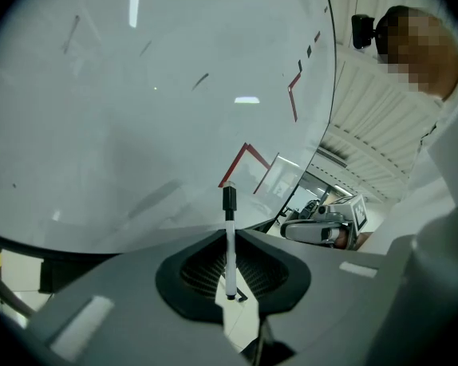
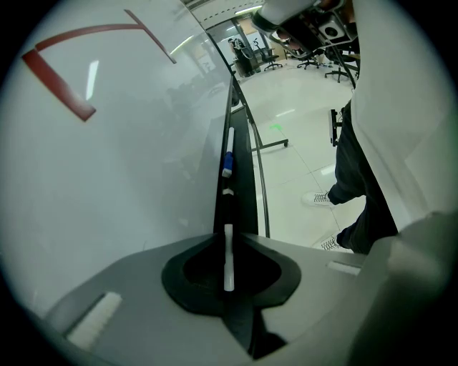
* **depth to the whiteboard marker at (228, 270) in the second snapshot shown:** 10.1 cm
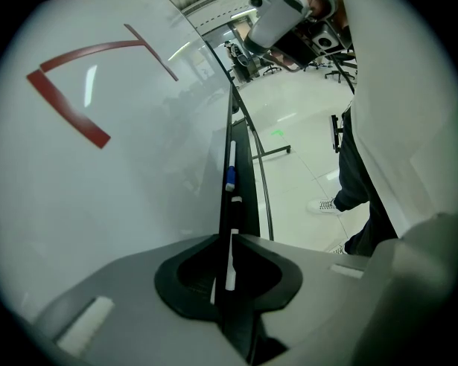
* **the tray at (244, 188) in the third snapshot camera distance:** 15.8 cm
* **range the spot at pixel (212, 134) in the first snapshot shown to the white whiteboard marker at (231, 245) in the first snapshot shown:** 12.0 cm
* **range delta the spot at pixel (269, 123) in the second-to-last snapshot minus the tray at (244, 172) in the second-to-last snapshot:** 129.1 cm
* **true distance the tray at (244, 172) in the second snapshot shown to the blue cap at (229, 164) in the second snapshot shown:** 2.7 cm
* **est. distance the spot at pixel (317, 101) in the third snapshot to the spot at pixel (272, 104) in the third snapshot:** 81.2 cm
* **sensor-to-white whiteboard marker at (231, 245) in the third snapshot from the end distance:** 11.3 cm
